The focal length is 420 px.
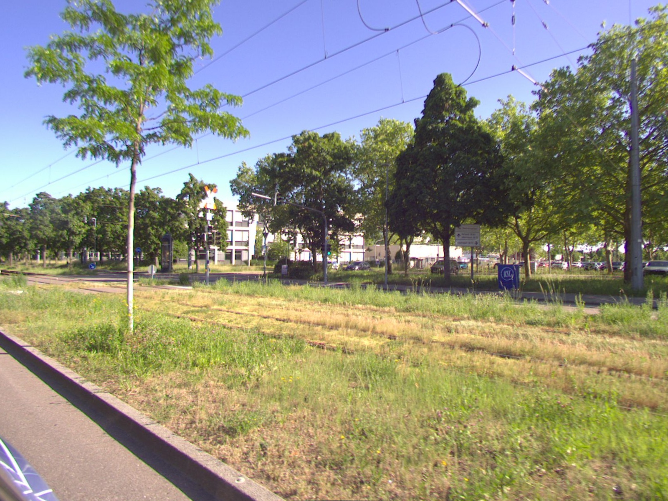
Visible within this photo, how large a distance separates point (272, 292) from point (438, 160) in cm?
1676

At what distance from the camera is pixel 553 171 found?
72.0 feet

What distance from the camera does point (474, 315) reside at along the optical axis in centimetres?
1045

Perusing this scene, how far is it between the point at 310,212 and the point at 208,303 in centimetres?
2240

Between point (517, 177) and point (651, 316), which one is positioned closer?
point (651, 316)

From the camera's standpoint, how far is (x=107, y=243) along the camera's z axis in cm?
6762

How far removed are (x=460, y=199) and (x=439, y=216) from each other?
1.61 m

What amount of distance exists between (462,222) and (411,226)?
3222 millimetres

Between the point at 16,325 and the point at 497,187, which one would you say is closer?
the point at 16,325

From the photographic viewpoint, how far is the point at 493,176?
1027 inches

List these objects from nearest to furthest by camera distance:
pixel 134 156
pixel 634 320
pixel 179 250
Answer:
1. pixel 134 156
2. pixel 634 320
3. pixel 179 250

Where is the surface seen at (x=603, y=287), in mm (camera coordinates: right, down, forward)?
(14261, 1901, 21870)

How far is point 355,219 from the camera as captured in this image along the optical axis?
4496 centimetres

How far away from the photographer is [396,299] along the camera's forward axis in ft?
41.6

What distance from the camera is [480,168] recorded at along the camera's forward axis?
84.3ft

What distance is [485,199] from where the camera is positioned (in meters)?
25.0

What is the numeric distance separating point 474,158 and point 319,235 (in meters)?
15.3

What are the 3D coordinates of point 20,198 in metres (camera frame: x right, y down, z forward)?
(-31.52, -5.11, 42.30)

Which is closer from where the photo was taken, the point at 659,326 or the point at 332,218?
the point at 659,326

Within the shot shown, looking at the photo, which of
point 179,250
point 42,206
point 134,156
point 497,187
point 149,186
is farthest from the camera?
point 179,250

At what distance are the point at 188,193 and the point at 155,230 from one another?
13616 millimetres

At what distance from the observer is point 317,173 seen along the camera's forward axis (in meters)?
32.9

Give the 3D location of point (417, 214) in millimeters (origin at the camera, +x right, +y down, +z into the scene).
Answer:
(6340, -2634, 31457)
